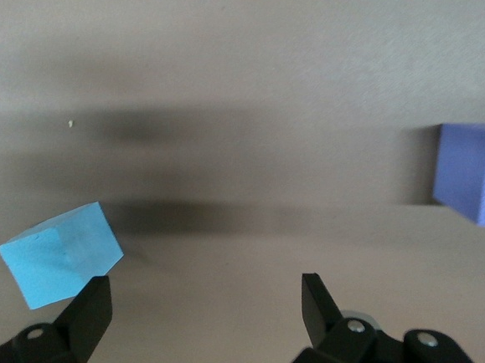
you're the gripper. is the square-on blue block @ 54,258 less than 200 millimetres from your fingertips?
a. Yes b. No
a
